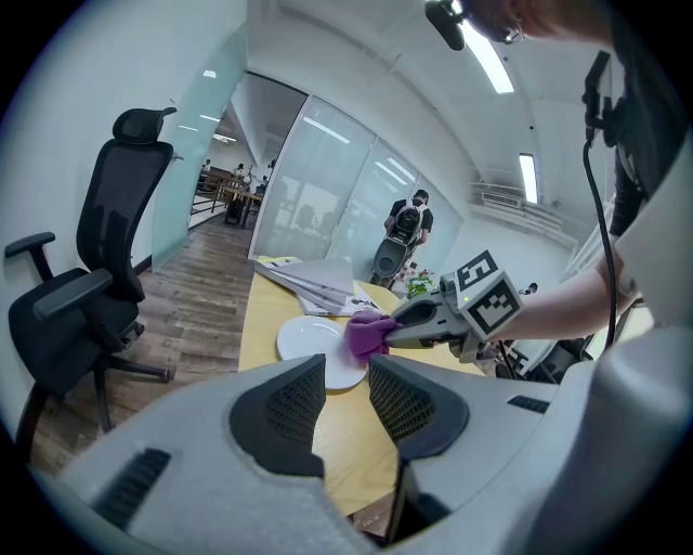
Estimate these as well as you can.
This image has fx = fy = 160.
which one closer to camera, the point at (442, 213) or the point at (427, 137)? The point at (427, 137) is in front.
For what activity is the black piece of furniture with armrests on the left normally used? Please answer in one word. Sitting
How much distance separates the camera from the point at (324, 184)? Somewhere near 2.07 m.
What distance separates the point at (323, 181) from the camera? Roughly 2.04 m from the viewpoint.
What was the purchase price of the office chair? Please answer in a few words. The photo cannot show that.
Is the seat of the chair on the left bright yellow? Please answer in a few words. No, it is black.
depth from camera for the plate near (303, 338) It's 0.26 m away.
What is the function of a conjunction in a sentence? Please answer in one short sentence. A conjunction joins words, phrases or clauses.
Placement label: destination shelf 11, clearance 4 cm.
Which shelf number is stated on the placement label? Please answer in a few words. Shelf 11.
